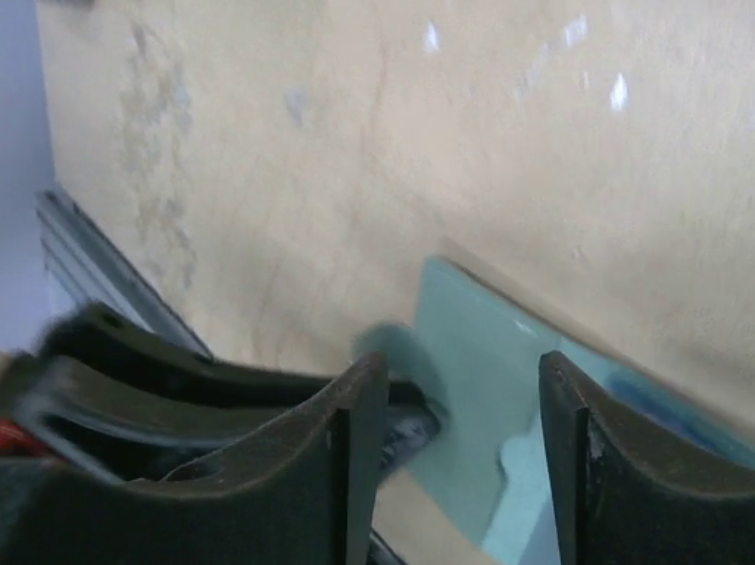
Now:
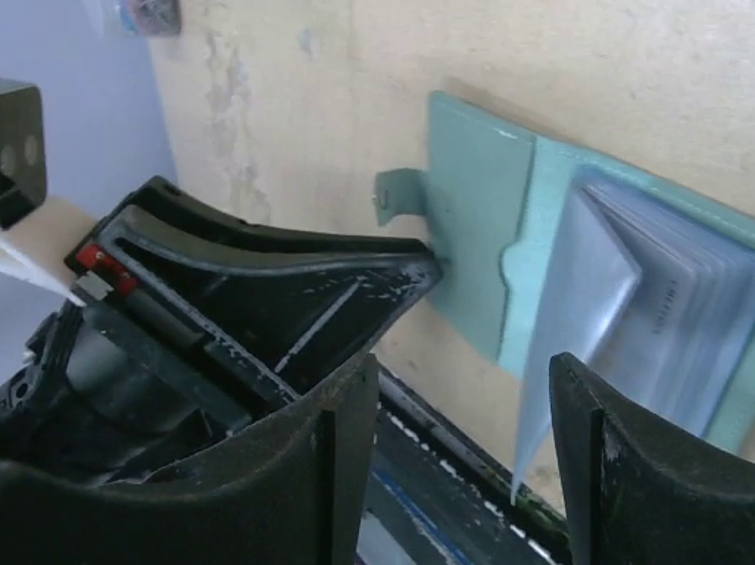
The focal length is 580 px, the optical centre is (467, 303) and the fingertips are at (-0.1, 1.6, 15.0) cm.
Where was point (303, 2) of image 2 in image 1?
[302, 58]
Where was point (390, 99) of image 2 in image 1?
[413, 223]
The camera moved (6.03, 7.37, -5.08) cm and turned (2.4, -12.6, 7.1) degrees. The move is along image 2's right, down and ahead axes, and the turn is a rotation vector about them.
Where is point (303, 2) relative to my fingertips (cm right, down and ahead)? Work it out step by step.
Same point in image 1: (302, 58)
Lens distortion: small
Corrected for the turn = (302, 58) rotated by (-2.4, 12.6, -7.1) degrees = (409, 109)
Parallax in y = 109 - 2 = 107 px
Pixels from centre = 109 - 303 = -194 px
Depth = (focal length · move down - pixels from centre · move ahead) / parallax = (580 · 7.37 - (-194) · (-5.08)) / 107 = (4274.6 - 985.52) / 107 = 3289.08 / 107 = 30.7 cm
Right of the camera ≈ -8.8 cm
Down from the camera ≈ -16.2 cm
Offset = (right, down, depth) - fingertips = (-8.8, -16.2, 30.7) - (-0.1, 1.6, 15.0) = (-8.7, -17.8, 15.7) cm
If I closed now, would that point be between the fingertips? no
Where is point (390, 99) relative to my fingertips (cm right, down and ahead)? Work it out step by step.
Same point in image 1: (413, 223)
Lens distortion: small
Corrected for the turn = (413, 223) rotated by (-2.4, 12.6, -7.1) degrees = (533, 247)
Parallax in y = 247 - 99 = 148 px
Pixels from centre = 247 - 303 = -56 px
Depth = (focal length · move down - pixels from centre · move ahead) / parallax = (580 · 7.37 - (-56) · (-5.08)) / 148 = (4274.6 - 284.48) / 148 = 3990.12 / 148 = 27.0 cm
Right of the camera = (x - centre x) · depth / focal length = (390 - 467) · 27.0 / 580 = -3.6 cm
Down from the camera = (y - centre y) · depth / focal length = (99 - 303) · 27.0 / 580 = -9.5 cm
Offset = (right, down, depth) - fingertips = (-3.6, -9.5, 27.0) - (-0.1, 1.6, 15.0) = (-3.5, -11.1, 12.0) cm
If I closed now, would that point be between the fingertips? no
